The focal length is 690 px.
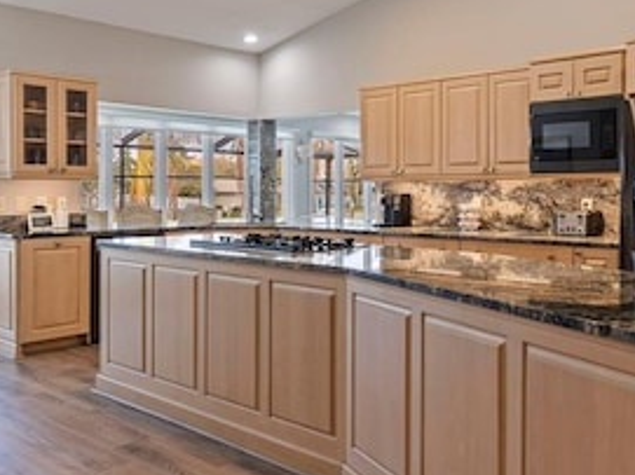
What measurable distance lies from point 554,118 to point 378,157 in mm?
1844

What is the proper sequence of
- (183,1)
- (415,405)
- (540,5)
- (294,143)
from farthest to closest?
(294,143)
(183,1)
(540,5)
(415,405)

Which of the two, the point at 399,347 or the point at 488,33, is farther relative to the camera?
the point at 488,33

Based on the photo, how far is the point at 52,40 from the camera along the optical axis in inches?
247

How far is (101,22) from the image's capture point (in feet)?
21.3

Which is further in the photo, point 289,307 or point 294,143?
point 294,143

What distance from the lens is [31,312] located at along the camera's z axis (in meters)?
5.77

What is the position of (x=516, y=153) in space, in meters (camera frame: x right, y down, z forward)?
(1.45, -0.61, 4.82)

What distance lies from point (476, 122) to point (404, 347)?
315 cm

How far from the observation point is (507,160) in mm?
4888

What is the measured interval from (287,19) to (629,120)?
12.3 ft

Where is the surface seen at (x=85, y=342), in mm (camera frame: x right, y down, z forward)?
(-1805, 827, 6166)

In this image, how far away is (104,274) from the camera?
445 centimetres

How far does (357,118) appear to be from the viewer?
22.4ft

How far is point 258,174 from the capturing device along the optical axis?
767 centimetres

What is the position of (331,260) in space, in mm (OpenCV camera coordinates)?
(76, 92, 2964)

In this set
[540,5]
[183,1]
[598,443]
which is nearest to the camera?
[598,443]

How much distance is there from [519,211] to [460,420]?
344 cm

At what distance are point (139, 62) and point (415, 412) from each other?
535 cm

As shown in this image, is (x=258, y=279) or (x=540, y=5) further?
(x=540, y=5)

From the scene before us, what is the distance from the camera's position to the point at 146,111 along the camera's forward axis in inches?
275

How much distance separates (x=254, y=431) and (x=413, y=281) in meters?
1.46

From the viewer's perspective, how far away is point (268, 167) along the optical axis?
7.66 meters
